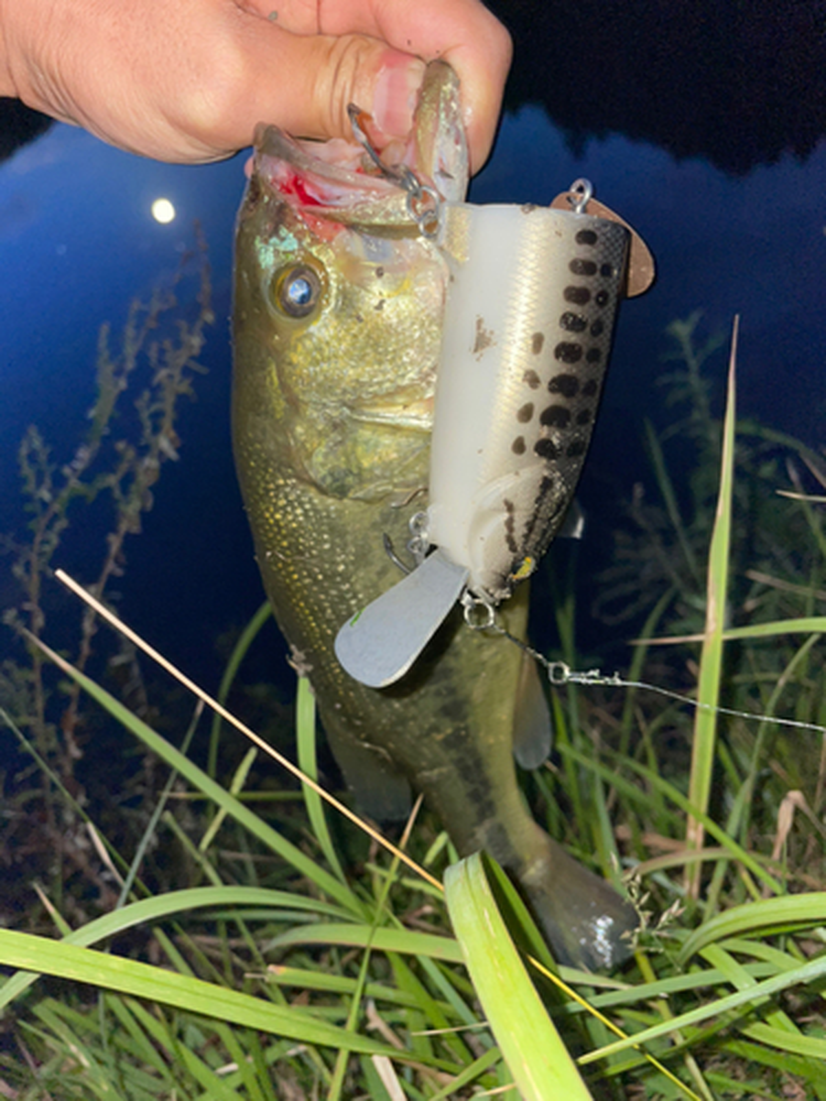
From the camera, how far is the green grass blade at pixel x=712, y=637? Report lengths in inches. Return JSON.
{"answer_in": 15.9}
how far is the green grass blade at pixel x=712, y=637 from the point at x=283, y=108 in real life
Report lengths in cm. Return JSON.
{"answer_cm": 31.8}
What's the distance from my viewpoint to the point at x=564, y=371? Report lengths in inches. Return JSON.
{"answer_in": 13.0}
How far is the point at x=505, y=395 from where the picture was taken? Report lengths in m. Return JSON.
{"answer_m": 0.331}
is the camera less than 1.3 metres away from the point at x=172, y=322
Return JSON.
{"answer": true}
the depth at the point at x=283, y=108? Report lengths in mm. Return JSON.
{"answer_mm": 407}
